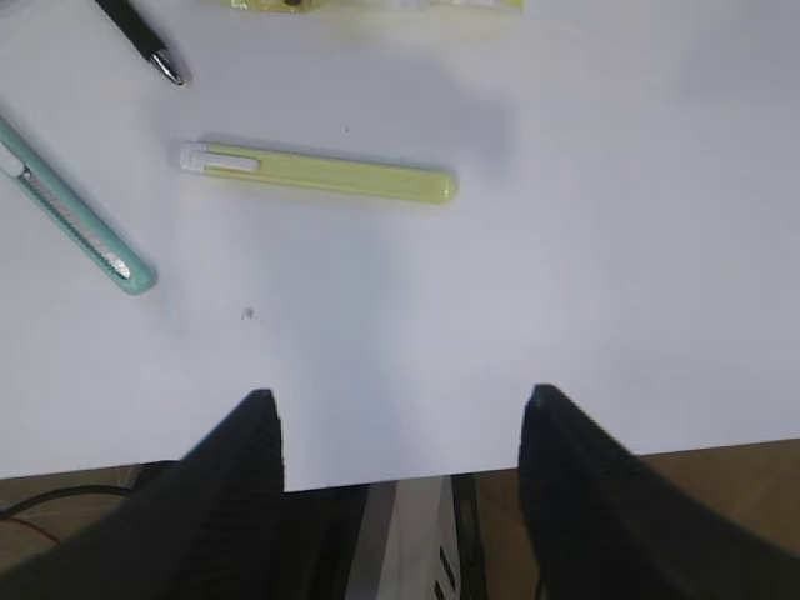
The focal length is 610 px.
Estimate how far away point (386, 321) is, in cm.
30.5
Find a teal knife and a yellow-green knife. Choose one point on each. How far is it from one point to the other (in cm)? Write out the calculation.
Teal knife: at (75, 213), depth ≈ 30.0 cm
Yellow-green knife: at (323, 175), depth ≈ 28.6 cm
Difference across the image ≈ 12.2 cm
Depth difference = 30.0 - 28.6 = 1.4 cm
Distance = sqrt(difference across the image^2 + depth difference^2) = sqrt(12.2^2 + 1.4^2) = 12.3 cm
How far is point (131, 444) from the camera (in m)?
0.327
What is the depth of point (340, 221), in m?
0.298
